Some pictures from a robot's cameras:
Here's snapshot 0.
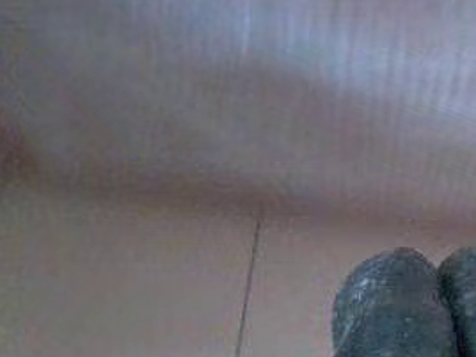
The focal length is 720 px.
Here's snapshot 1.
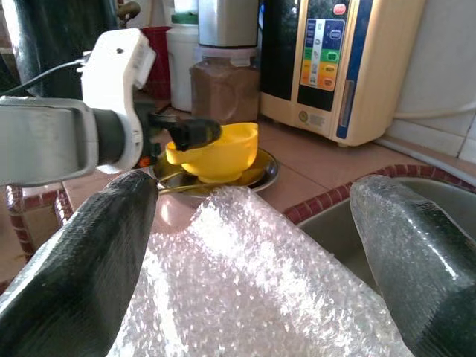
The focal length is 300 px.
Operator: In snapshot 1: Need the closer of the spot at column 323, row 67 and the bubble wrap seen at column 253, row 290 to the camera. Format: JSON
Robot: {"answer": "bubble wrap seen at column 253, row 290"}
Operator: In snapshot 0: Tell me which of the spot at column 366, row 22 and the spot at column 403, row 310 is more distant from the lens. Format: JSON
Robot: {"answer": "spot at column 366, row 22"}
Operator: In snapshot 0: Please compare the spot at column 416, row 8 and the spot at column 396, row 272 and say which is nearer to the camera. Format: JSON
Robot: {"answer": "spot at column 396, row 272"}
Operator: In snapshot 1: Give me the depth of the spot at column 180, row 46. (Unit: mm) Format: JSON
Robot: {"answer_mm": 636}
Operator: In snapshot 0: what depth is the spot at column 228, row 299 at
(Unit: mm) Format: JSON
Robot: {"answer_mm": 784}
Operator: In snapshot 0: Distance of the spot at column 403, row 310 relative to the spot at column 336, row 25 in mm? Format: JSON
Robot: {"answer_mm": 314}
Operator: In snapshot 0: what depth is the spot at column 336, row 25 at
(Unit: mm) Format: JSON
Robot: {"answer_mm": 370}
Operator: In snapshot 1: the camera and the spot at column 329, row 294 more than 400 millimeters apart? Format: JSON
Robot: {"answer": false}
